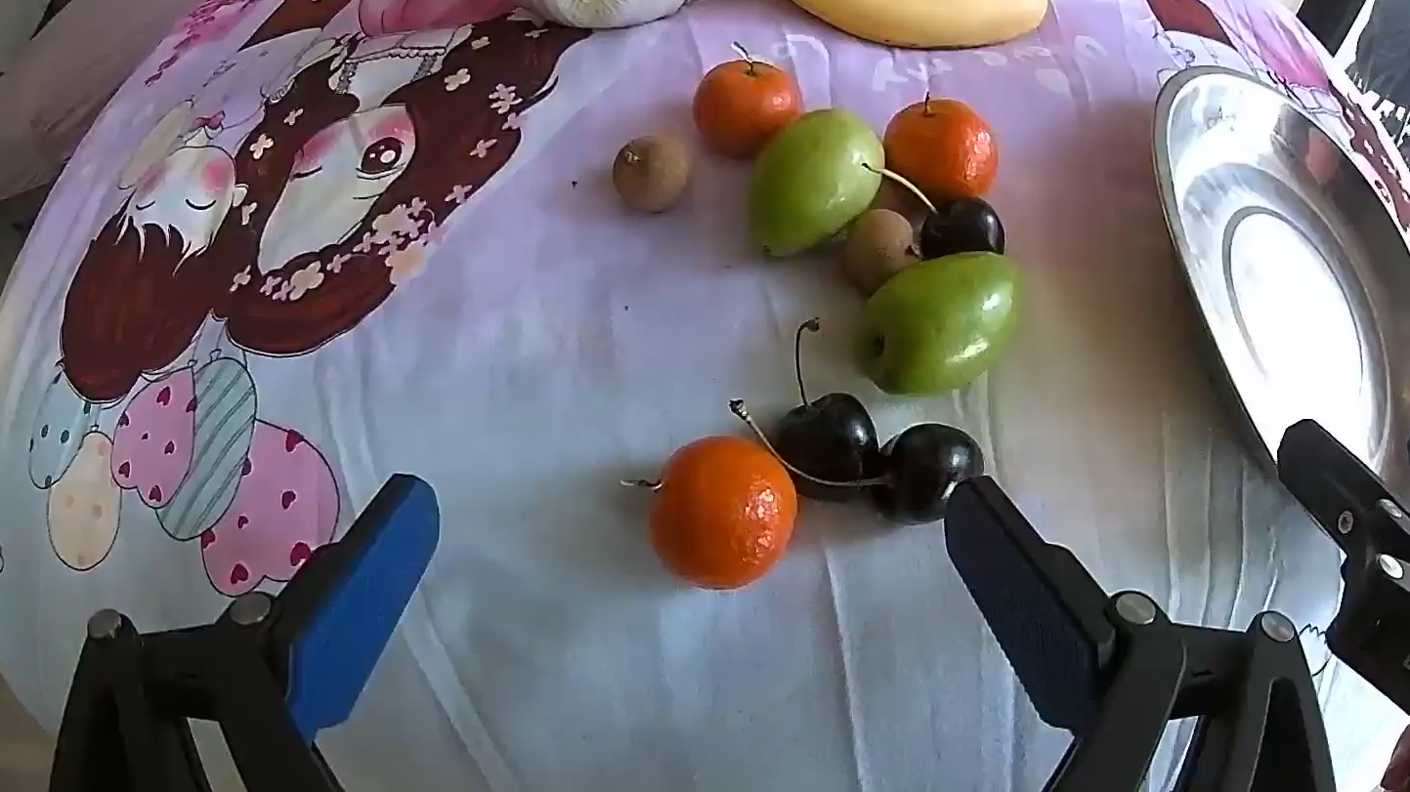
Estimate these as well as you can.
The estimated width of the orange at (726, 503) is 3 cm.
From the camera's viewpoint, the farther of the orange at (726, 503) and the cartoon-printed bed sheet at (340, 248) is the cartoon-printed bed sheet.
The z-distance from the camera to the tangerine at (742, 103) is 19 cm.
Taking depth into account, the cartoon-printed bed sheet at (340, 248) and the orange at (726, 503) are 18 cm apart.
